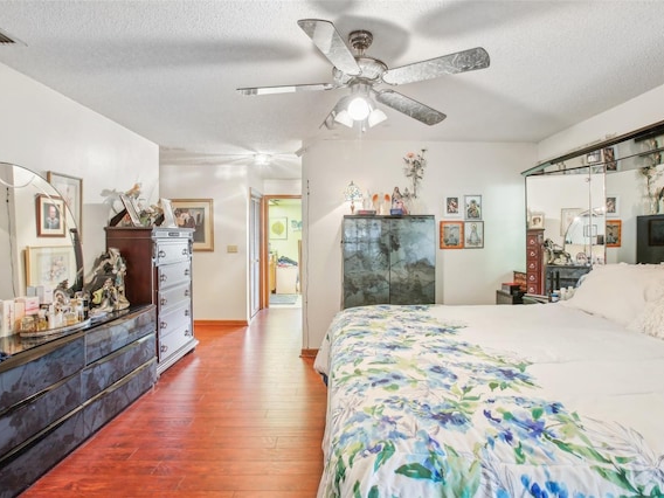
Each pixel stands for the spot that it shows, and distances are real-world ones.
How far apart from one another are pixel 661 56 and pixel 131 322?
13.6 feet

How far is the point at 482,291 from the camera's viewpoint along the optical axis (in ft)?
13.3

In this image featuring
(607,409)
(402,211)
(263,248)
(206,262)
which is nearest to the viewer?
(607,409)

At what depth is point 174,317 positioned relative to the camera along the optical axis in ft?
12.0

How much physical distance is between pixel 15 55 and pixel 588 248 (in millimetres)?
4560

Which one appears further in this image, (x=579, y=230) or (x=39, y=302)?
(x=579, y=230)

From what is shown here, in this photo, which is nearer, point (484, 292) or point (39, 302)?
point (39, 302)

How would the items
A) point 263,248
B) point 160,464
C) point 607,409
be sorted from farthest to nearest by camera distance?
point 263,248
point 160,464
point 607,409

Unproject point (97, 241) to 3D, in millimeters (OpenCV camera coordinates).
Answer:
(-2151, -71, 3205)

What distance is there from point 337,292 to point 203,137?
2309mm

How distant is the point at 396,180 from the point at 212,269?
311cm

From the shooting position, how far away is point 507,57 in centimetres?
205

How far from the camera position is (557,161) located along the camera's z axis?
3.34 metres

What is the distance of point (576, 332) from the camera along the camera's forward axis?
71.5 inches

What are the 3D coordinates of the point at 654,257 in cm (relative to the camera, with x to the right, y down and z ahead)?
(232, 6, 235)

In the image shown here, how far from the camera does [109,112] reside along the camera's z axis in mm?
3148

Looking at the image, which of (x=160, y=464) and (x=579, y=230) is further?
(x=579, y=230)

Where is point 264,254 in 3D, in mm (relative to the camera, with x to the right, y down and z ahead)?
(-1238, 96, 6347)

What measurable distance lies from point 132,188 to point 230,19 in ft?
8.30

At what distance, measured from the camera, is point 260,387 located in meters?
3.04

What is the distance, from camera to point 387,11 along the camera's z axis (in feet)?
5.38

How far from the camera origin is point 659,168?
7.65 feet

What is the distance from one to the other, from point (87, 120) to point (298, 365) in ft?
9.86
